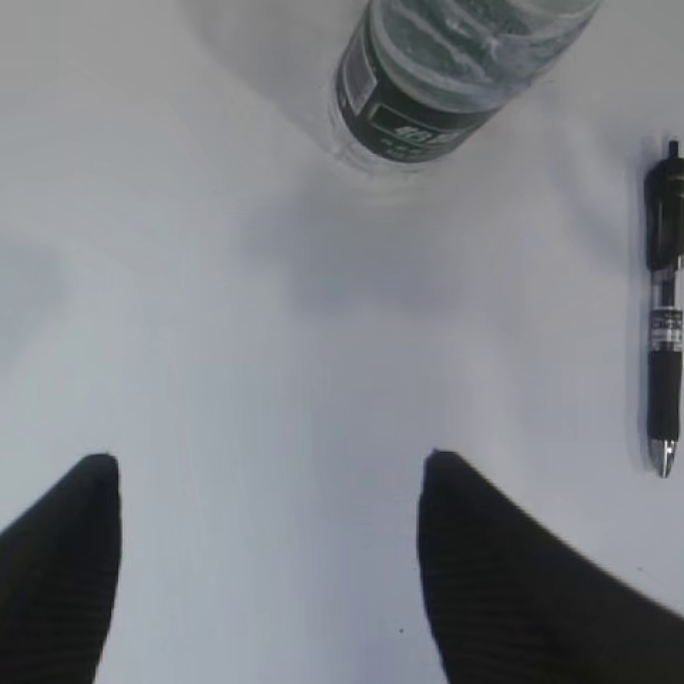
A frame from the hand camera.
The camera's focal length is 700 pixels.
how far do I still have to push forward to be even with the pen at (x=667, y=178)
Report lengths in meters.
About 0.197 meters, forward only.

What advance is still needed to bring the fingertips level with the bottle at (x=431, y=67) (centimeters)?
Close to 11.0 centimeters.

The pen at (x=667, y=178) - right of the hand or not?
Yes

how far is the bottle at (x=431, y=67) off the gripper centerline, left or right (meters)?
About 0.046 meters right, I think.

